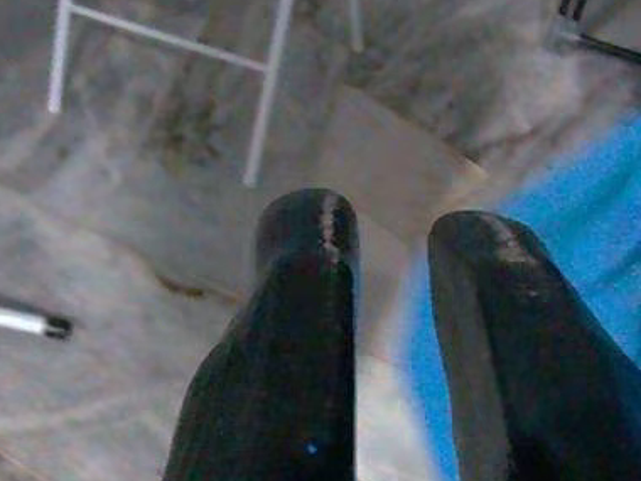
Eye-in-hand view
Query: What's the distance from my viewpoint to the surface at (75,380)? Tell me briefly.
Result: Close to 34.0 inches.
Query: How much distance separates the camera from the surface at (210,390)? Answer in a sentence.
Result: It's 2.6 inches away.
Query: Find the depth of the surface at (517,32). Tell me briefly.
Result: Roughly 51.8 inches.
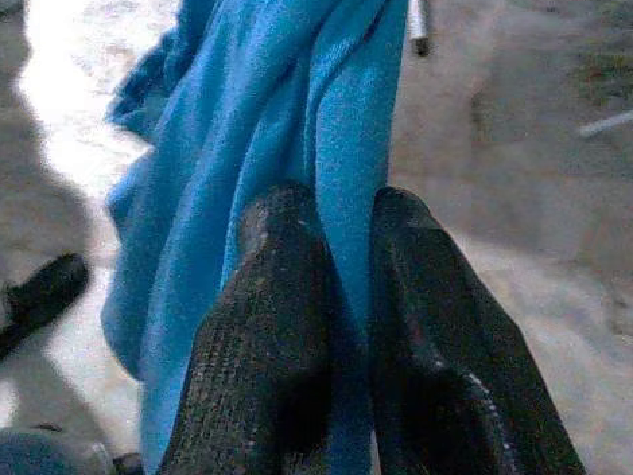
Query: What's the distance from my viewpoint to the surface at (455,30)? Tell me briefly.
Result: Close to 42.3 inches.
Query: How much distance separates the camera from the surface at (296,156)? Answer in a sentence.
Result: It's 3.7 inches away.
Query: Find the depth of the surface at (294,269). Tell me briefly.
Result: Roughly 2.7 inches.
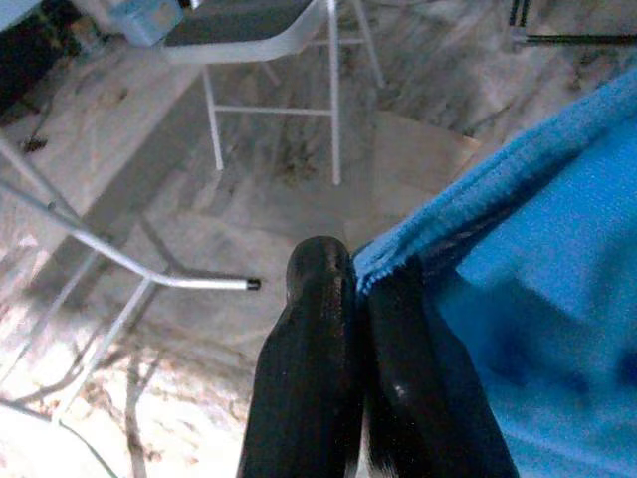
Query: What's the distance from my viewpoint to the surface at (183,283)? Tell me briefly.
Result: Close to 35.4 inches.
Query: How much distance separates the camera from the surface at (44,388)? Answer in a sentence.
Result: It's 36.9 inches away.
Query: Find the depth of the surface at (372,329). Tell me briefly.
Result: Roughly 2.7 inches.
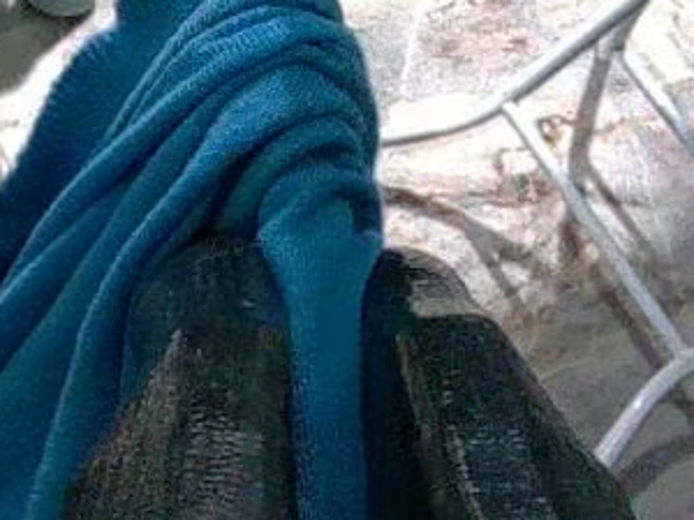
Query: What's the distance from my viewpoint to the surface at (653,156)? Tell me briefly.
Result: Close to 49.3 inches.
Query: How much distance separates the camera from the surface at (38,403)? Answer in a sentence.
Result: It's 4.0 inches away.
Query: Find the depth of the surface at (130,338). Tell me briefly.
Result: Roughly 3.3 inches.
